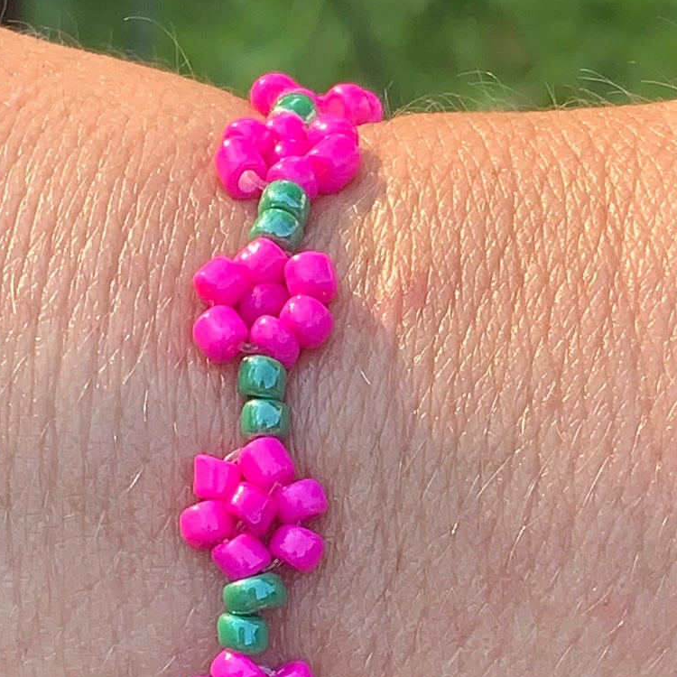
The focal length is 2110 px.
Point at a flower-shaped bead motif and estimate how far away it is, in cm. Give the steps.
Pixel: (295, 137)
Endpoints: (217, 167), (382, 107)
Span in the image = √((382 − 217)² + (167 − 107)²) = 176 px
Actual span ≈ 1.0 cm
Depth = focal length × actual span ÷ span in the image = 2110 × 1.0 ÷ 176 = 12.0 cm
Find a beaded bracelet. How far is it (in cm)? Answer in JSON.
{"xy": [247, 546], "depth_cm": 11.6}
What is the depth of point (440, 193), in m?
0.122
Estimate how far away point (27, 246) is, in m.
0.119
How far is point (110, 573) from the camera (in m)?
0.118
